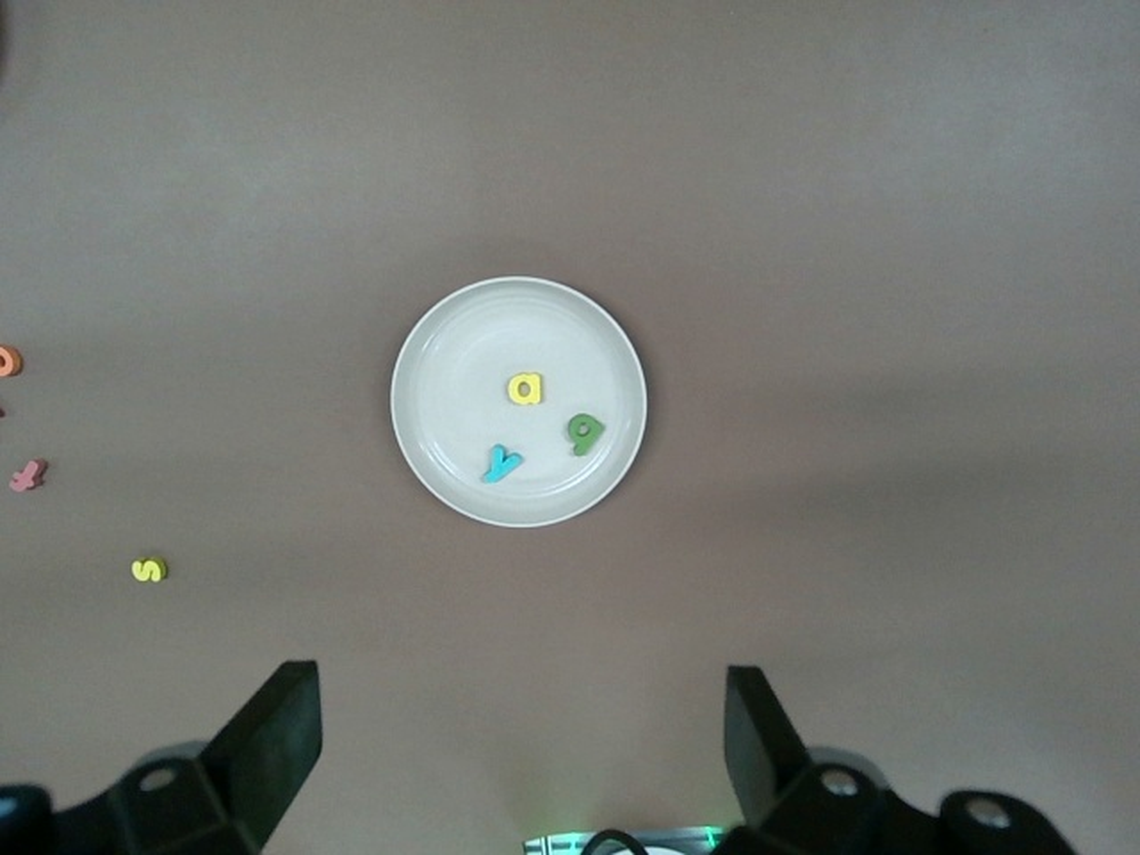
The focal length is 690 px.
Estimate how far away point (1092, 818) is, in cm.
65.3
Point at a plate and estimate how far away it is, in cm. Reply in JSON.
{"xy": [521, 405], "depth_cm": 55.5}
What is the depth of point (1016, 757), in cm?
63.9
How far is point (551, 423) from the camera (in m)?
0.560
